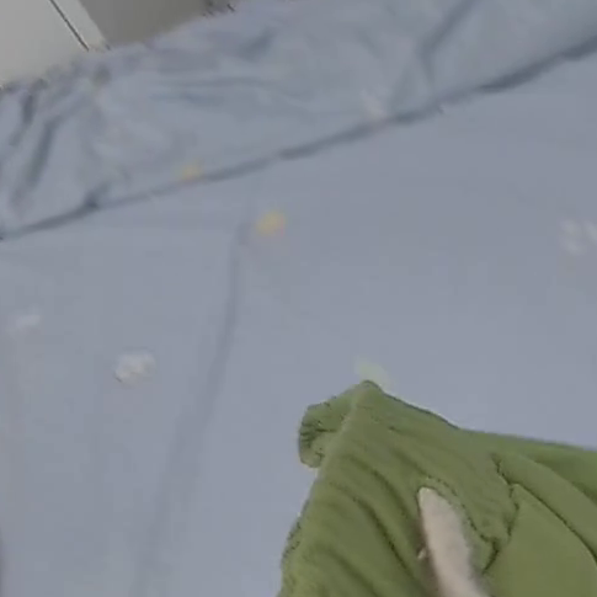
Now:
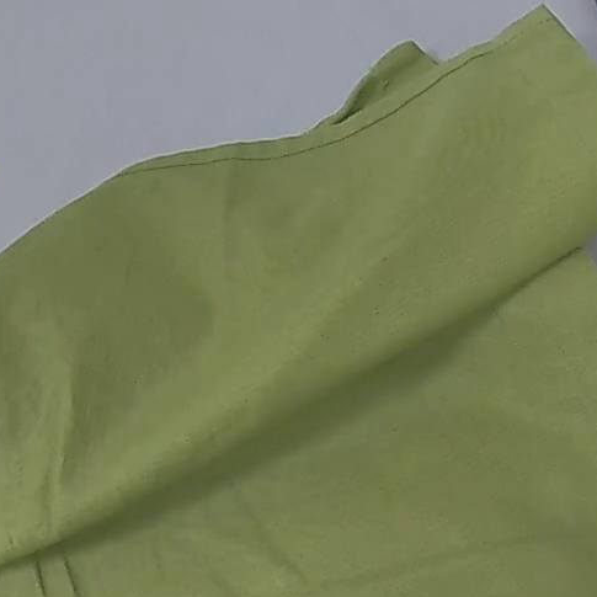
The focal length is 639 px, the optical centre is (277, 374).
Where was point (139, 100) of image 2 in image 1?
[556, 385]
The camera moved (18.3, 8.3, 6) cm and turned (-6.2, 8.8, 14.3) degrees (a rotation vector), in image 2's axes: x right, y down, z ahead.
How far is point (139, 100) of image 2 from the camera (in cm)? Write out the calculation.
Match in image 1: (556, 385)
Lens distortion: too large to triangulate
Depth ~ 33.8 cm
